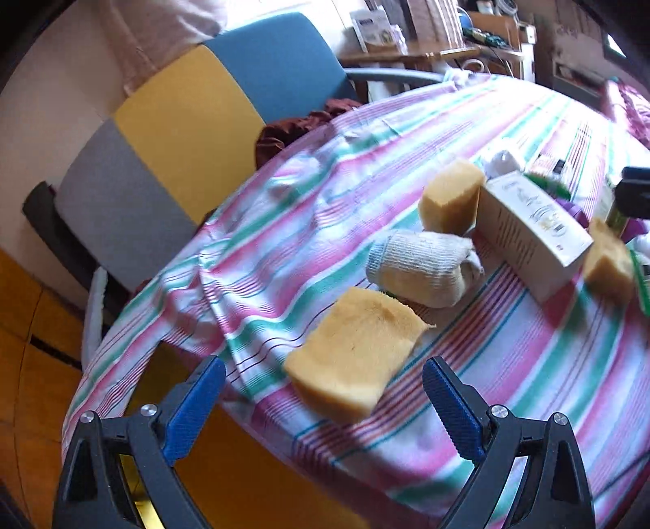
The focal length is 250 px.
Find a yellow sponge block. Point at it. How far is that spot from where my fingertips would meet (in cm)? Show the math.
Where the fingertips would meet: pixel (322, 349), depth ≈ 13.1 cm
Yellow sponge block: pixel (344, 366), depth ≈ 12.3 cm
Forward = object depth - fingertip depth = 12.3 - 13.1 = -0.8 cm
Right of the fingertips ≈ 1.1 cm
Down from the fingertips ≈ 0.7 cm
Distance = √(forward² + right² + down²) = √((-0.8)² + 1.1² + 0.7²) = 1.5 cm
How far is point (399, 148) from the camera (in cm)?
29.2
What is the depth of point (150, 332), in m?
0.284
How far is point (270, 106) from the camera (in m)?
0.642
